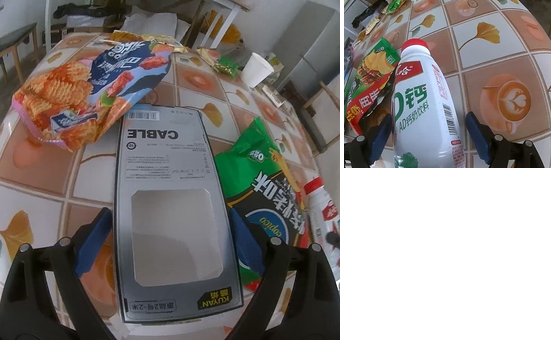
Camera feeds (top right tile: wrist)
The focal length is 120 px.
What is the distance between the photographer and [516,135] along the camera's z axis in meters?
0.10

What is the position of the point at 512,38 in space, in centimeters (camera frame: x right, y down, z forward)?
(9.6, -6.4, 13.8)

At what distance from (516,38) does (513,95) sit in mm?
84

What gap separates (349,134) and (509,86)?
0.35 metres

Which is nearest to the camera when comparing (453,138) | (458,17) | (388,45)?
(453,138)

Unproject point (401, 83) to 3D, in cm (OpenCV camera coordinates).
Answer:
(-4.2, -0.1, 10.2)

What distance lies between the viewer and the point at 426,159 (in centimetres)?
6.7

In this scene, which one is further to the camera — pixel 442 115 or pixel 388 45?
pixel 388 45

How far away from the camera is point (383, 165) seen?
135 millimetres

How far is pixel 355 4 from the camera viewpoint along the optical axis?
0.99 metres

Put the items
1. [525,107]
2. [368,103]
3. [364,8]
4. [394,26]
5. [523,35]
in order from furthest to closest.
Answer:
[364,8] > [394,26] > [368,103] > [523,35] > [525,107]

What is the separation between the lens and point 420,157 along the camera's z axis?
0.222ft

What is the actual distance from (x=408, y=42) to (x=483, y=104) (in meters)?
0.12

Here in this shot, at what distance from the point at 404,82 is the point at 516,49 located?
14.2 cm

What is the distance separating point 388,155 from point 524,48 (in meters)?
0.25

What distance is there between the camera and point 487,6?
0.589 ft

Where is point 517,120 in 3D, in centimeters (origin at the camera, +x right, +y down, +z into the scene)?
(7.6, 3.7, 10.3)

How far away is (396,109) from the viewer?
0.300 feet

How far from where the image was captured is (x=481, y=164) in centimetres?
9.8

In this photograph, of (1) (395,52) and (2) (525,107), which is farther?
(1) (395,52)

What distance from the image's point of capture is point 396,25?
0.29 meters

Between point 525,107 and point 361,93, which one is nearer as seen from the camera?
point 525,107

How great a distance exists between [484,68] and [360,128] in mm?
222
